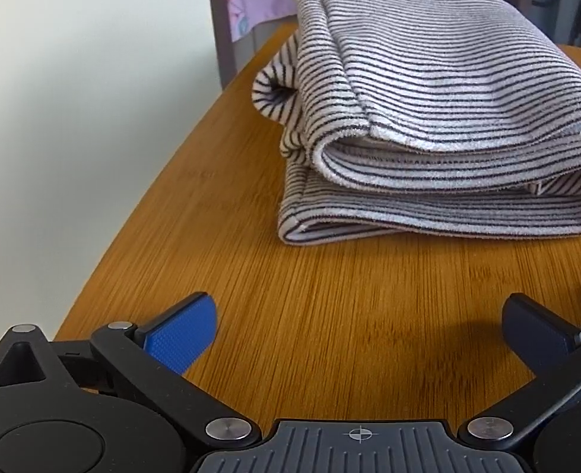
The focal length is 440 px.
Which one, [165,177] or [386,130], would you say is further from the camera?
[165,177]

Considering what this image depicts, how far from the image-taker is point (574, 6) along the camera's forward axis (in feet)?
4.277

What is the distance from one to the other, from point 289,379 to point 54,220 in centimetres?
38.8

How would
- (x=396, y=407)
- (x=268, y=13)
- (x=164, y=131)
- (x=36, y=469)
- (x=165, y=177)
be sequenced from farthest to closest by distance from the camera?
1. (x=268, y=13)
2. (x=164, y=131)
3. (x=165, y=177)
4. (x=396, y=407)
5. (x=36, y=469)

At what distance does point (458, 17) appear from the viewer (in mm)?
191

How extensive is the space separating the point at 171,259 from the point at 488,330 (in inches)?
5.18

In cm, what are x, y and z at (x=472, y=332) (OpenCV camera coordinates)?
(6.4, 3.5, 14.8)

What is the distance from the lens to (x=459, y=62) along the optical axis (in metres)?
0.165

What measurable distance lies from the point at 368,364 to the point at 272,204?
94 millimetres

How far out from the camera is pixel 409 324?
6.11 inches

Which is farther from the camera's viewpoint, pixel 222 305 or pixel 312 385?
pixel 222 305

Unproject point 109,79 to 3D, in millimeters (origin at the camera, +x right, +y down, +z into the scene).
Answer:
(-183, -147, 396)

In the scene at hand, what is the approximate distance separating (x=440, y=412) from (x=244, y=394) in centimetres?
6.3

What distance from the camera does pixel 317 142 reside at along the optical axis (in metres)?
0.142

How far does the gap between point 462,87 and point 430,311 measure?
87 millimetres

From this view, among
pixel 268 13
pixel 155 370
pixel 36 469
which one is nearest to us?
pixel 36 469

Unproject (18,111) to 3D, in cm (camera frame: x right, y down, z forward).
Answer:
(-26.0, -10.7, 35.1)

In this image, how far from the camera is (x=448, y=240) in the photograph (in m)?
0.181

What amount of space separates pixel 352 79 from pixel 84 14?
327mm

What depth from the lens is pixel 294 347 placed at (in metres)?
0.154

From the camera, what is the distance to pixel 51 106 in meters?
0.371

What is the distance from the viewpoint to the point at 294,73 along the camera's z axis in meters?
0.161

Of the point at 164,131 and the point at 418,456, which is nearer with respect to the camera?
the point at 418,456
